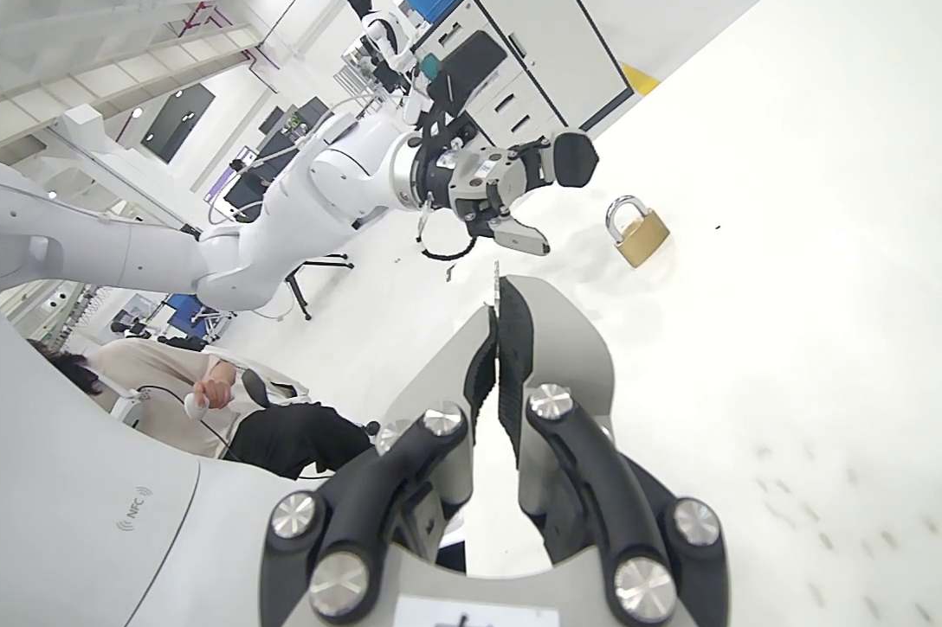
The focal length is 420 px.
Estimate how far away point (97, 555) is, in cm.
30.3
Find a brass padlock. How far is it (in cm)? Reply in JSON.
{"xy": [647, 231], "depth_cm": 35.8}
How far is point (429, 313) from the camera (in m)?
2.313
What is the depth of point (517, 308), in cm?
11.2
